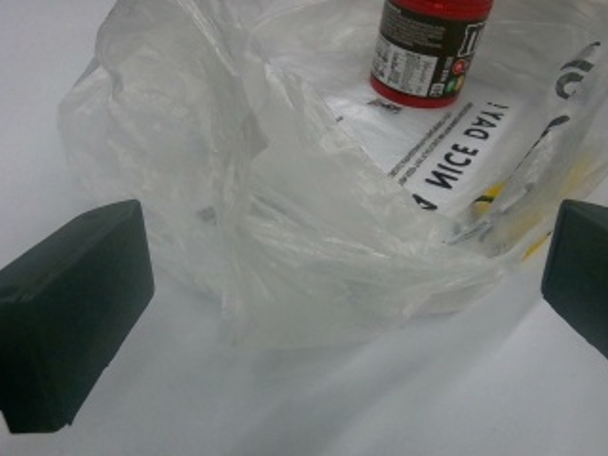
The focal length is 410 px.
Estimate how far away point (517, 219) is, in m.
0.16
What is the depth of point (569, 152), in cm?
17.7
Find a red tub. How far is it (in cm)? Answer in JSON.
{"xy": [430, 48], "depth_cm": 24.9}
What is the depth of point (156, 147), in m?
0.17
